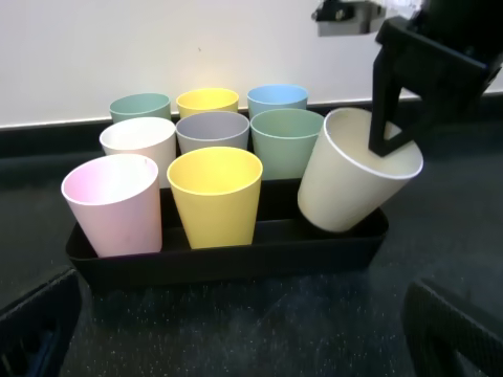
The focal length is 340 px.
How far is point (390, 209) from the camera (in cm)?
35.0
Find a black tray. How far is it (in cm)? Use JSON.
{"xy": [231, 261], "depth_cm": 26.5}
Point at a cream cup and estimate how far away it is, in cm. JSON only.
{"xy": [350, 172], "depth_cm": 22.8}
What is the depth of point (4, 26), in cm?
41.3
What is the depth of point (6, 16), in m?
0.406
